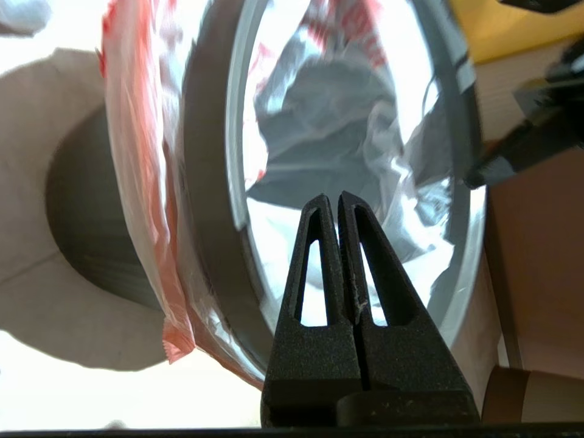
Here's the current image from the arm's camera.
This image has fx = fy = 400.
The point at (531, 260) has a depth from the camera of 41 inches.
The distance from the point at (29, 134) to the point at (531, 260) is 45 inches.
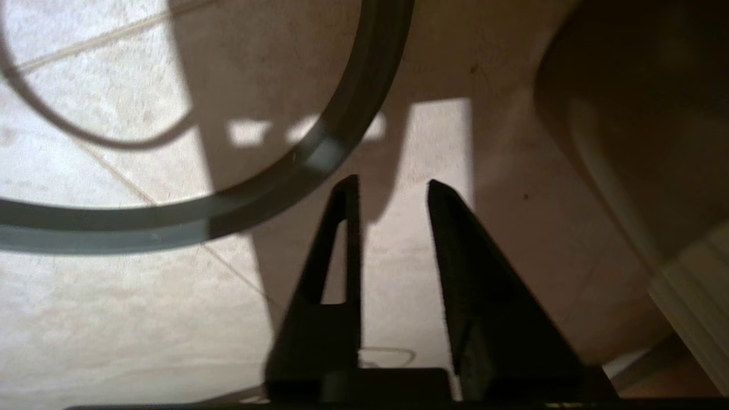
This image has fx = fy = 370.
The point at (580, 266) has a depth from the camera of 14 inches.
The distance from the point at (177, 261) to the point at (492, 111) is 8 inches.
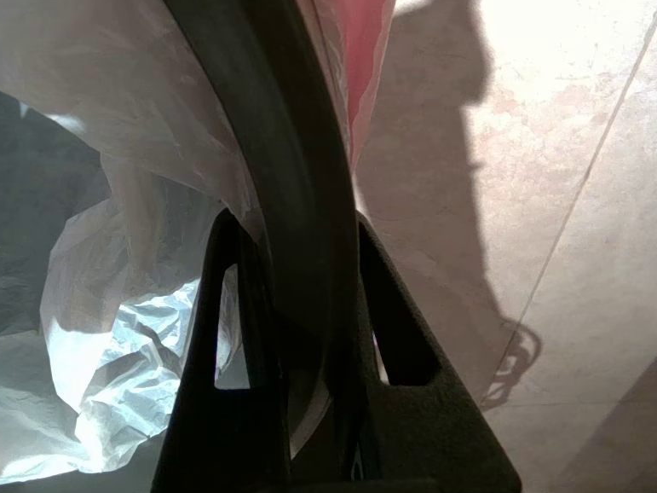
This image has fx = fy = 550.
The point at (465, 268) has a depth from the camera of 20 inches.
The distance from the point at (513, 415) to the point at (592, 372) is 5 inches.
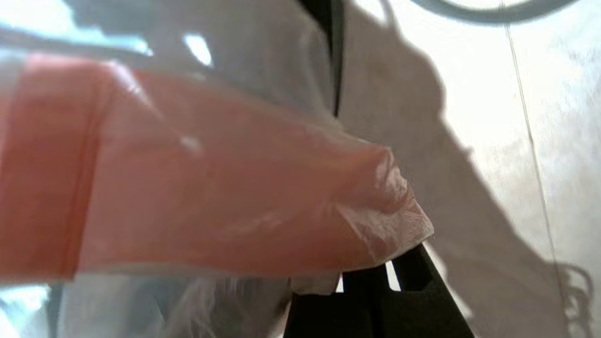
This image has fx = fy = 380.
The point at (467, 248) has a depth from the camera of 17 inches.
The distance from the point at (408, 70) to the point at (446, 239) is 8 inches.
